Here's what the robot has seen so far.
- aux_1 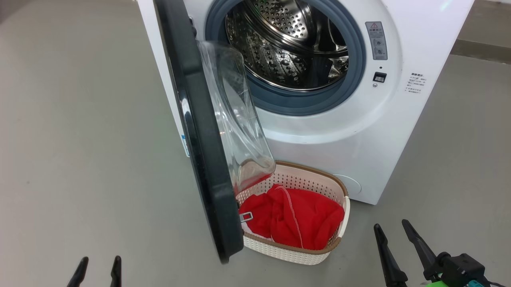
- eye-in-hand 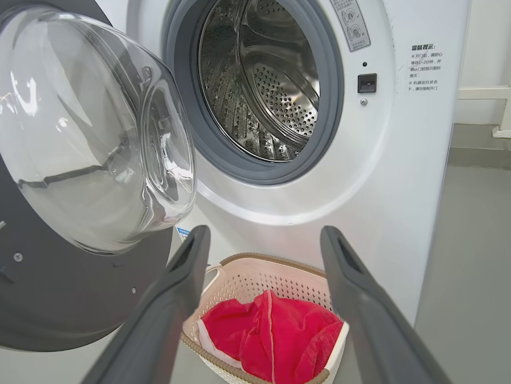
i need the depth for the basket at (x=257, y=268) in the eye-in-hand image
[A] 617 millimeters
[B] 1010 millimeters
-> [A] 617 millimeters
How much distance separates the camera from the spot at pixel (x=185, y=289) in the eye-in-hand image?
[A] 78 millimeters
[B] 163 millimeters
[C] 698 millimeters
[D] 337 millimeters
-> [A] 78 millimeters
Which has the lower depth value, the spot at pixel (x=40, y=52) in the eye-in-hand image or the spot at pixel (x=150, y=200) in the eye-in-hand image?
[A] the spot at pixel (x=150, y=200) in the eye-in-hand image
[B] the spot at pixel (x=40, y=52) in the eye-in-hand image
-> [B] the spot at pixel (x=40, y=52) in the eye-in-hand image
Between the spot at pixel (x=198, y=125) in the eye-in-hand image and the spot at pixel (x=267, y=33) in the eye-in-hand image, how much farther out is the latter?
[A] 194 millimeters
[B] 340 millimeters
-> [A] 194 millimeters
